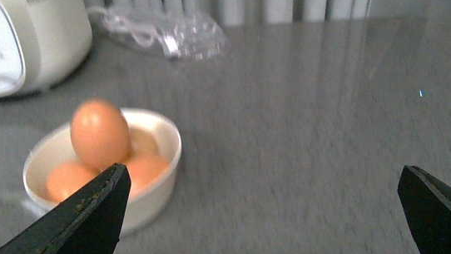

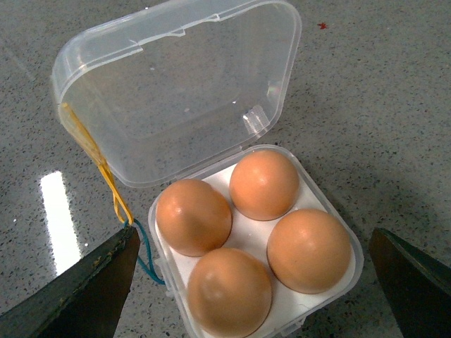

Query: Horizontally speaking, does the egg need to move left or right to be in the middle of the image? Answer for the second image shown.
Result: left
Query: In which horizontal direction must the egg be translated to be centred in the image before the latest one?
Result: right
